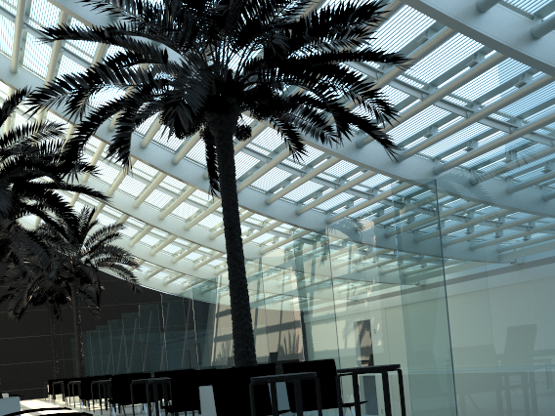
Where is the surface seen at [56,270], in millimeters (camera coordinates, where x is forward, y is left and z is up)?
(27578, 7223, -2000)

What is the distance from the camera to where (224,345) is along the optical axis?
54.1ft

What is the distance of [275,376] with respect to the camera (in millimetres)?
8389

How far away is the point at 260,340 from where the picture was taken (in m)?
14.0

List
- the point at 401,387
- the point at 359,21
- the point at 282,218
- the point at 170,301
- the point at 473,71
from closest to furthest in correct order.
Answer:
the point at 401,387, the point at 359,21, the point at 473,71, the point at 170,301, the point at 282,218

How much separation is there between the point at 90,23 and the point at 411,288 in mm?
11089

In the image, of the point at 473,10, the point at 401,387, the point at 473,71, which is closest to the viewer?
the point at 401,387

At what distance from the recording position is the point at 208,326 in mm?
16658

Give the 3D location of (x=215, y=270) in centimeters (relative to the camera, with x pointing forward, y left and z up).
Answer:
(3634, 264, -268)

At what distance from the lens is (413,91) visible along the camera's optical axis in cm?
1624

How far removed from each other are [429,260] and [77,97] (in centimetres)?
545

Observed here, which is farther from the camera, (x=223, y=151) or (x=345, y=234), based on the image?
(x=223, y=151)

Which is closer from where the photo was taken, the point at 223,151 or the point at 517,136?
the point at 223,151

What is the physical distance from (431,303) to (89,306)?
111 ft

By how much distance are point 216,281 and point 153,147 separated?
7.88 m

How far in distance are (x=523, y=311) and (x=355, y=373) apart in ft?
6.74

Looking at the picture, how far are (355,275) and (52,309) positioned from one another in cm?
2860

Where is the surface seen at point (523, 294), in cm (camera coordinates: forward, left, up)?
(764, -218, -77)

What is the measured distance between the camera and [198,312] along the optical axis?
655 inches

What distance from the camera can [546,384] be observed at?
7.31 metres

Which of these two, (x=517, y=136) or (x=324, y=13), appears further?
(x=517, y=136)

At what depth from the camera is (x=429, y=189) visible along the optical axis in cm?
901

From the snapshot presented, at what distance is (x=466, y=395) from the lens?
8.47 metres
